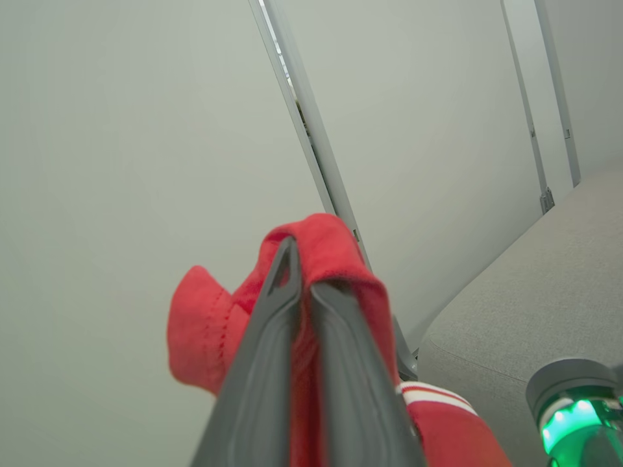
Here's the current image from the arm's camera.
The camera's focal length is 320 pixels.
[request] Can you tell how far the seat at (581, 278) is from the camera? Measure in mm. A rough figure will do.
[reply] 552
[request] How far from the camera would you say the wall at (61, 163) is? Measure in mm. A rough figure will do.
[reply] 499
[request] what is distance of the red clothing at (326, 240) to the camera
Measure in mm. A rough figure will do.
[reply] 99
[request] Please compute the straight-line distance between the seat at (581, 278) and the spot at pixel (472, 261). Measure in mm. A rough figure will do.
[reply] 580
[request] So how far away from us is the spot at pixel (472, 261) in this picture? Measure in mm. A rough figure will do.
[reply] 1124
[request] Estimate how far the wall at (61, 163) lies from the red clothing at (326, 240) in the physical scene. Measure in mm. A rough figure will do.
[reply] 582
[request] How far does the spot at pixel (22, 160) sit from the spot at pixel (269, 24)? Measure in mm. A rough figure will do.
[reply] 529
